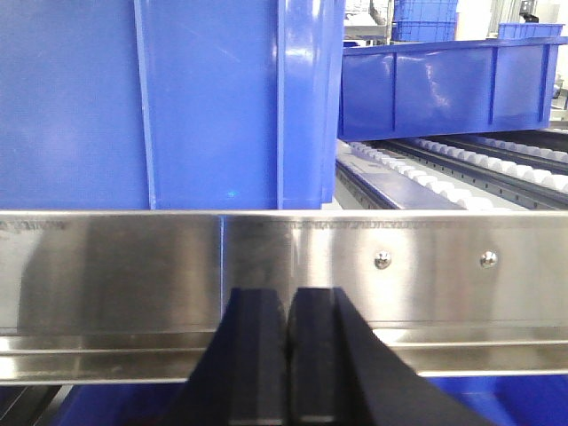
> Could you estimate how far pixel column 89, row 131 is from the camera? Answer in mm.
232mm
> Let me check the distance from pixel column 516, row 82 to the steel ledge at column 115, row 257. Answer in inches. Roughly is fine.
33in
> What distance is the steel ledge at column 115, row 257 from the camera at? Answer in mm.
230mm
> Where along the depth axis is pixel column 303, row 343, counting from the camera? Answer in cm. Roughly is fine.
9cm
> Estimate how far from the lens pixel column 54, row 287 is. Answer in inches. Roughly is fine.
9in
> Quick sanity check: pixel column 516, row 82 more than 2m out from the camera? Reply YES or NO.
NO
